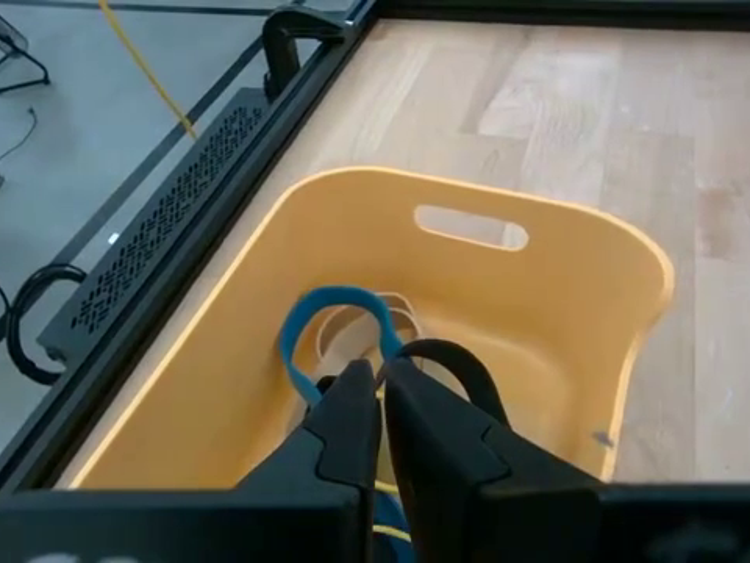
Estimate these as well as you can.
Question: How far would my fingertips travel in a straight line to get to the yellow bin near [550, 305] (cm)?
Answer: 13.1 centimeters

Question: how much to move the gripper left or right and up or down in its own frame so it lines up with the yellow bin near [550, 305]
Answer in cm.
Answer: right by 8.3 centimeters, down by 2.4 centimeters

